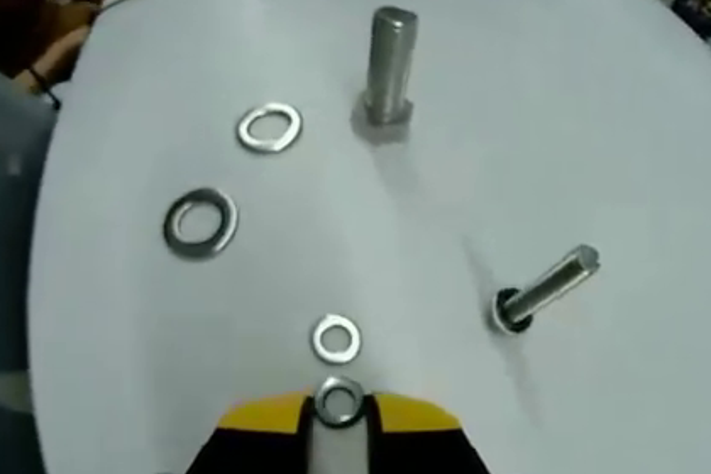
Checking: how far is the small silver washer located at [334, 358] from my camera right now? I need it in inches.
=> 5.1 in
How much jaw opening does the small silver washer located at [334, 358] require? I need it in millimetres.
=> 18 mm
